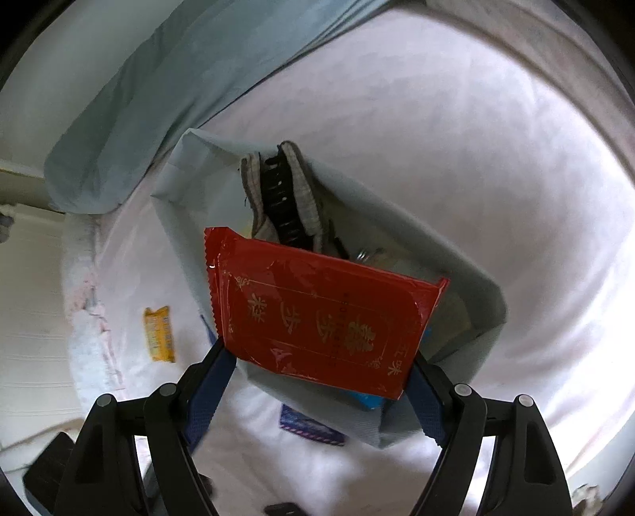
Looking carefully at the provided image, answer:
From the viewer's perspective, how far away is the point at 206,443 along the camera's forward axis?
0.307 meters

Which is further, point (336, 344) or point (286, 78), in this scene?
point (286, 78)

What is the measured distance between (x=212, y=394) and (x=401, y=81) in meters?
0.383

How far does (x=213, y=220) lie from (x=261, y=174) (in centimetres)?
18.0

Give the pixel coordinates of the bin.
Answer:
(468, 270)

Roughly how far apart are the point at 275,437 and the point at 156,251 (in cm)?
38.5

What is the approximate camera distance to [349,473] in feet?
0.694

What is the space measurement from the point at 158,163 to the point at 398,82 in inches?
21.15

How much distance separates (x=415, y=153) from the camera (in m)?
0.224

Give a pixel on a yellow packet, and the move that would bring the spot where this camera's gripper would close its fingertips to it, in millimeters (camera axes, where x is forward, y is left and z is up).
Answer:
(159, 334), offset (249, 276, -66)

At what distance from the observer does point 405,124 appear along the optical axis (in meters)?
0.230

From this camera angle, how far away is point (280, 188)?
17.1 cm

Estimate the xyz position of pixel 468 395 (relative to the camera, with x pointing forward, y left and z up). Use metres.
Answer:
(0.062, -0.053, -0.039)

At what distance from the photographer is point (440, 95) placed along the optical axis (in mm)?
212

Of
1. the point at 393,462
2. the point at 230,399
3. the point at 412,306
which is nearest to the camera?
the point at 412,306

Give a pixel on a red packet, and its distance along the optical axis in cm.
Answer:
(322, 314), 8.7 cm

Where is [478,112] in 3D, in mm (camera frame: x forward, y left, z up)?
(191, -202, 198)

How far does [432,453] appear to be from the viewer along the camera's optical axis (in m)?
0.178

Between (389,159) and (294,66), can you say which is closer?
(389,159)

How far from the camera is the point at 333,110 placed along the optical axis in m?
0.273
